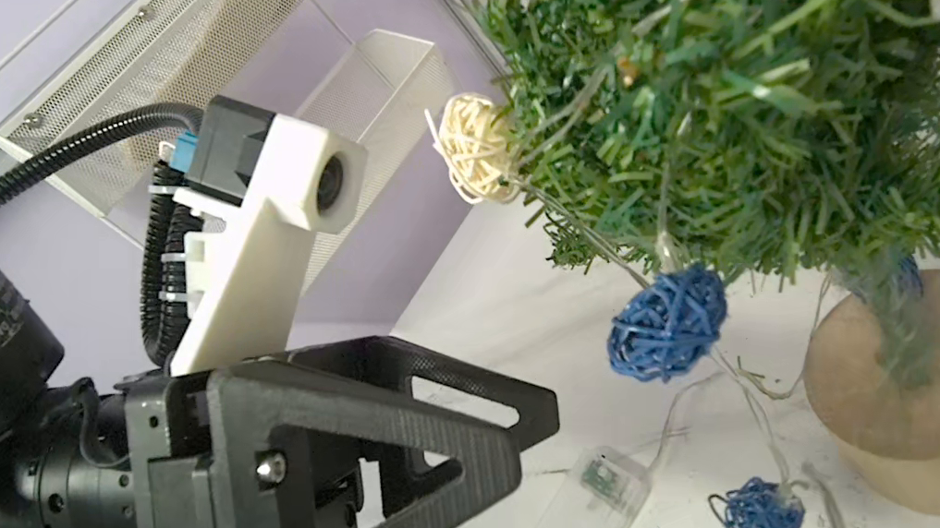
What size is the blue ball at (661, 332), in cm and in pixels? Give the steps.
Real span: about 3.6 cm
Opposite edges: (621, 373), (719, 276)
Apparent span = sqrt((719 - 621)^2 + (373 - 276)^2) = 138 px
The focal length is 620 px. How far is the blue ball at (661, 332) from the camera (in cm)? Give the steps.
Distance = focal length * real span / apparent span = 620 * 3.6 / 138 = 16.2 cm
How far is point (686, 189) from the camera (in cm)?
16.7
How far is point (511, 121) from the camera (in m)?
0.188
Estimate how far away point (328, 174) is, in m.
0.228
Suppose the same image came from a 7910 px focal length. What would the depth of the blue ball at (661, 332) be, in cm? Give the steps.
Distance = focal length * real span / apparent span = 7910 * 3.6 / 138 = 206.3 cm
